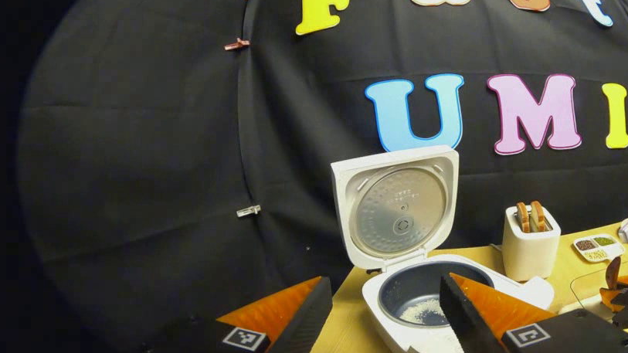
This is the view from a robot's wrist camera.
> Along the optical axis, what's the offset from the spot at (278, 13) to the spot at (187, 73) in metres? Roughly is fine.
-0.13 meters.
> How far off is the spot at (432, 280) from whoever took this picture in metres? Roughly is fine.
0.44 meters.
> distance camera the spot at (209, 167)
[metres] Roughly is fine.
0.82 meters.
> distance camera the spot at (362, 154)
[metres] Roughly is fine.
0.83 meters.
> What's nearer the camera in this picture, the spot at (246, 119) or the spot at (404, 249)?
The spot at (404, 249).
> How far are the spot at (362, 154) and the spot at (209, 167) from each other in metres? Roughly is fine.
0.54 meters.
